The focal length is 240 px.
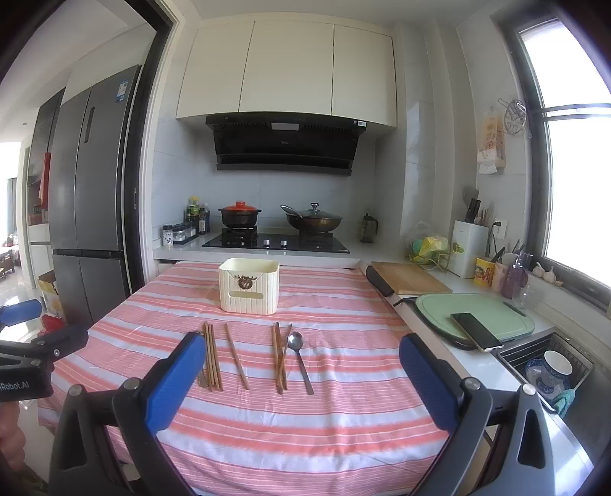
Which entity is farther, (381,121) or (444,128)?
(381,121)

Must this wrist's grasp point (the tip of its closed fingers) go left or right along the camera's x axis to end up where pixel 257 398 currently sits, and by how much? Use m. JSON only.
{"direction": "left", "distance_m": 0.076}

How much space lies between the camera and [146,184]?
875 mm

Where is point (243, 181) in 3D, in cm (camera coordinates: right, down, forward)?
(-39.3, -56.0, 148.5)

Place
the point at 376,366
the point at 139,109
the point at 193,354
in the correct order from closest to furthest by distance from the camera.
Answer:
the point at 193,354, the point at 376,366, the point at 139,109

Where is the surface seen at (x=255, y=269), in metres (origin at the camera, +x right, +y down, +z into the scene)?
(-0.144, 0.018, 0.719)

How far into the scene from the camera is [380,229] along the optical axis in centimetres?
138.8

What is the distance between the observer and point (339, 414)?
1.036 ft

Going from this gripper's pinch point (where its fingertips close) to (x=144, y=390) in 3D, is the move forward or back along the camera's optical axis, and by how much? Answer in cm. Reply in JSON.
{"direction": "back", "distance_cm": 6.6}

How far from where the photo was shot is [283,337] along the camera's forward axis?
53.3cm

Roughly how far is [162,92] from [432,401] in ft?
4.486

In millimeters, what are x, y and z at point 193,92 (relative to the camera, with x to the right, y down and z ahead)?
(-613, -970, 961)

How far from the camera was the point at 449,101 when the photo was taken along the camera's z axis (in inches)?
30.98

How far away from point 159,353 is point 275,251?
0.760m

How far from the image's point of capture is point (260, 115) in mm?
1047

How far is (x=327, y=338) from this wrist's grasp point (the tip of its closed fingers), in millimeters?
438

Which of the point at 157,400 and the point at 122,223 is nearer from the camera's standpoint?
the point at 157,400

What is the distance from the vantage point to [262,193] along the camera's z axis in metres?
1.515

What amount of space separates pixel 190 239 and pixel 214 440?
1.179 meters

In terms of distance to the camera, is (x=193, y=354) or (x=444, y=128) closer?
(x=193, y=354)

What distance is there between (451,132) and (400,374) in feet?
3.632

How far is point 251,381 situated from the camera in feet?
1.258

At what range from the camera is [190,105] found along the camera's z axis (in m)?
0.985

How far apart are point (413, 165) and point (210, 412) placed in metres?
1.269

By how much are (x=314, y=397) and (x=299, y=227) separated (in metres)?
0.999

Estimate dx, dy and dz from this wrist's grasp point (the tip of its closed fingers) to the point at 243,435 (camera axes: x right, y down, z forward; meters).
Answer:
(-0.084, 0.210, 0.134)

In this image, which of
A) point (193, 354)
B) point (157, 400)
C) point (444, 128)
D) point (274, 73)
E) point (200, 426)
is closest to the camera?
point (157, 400)
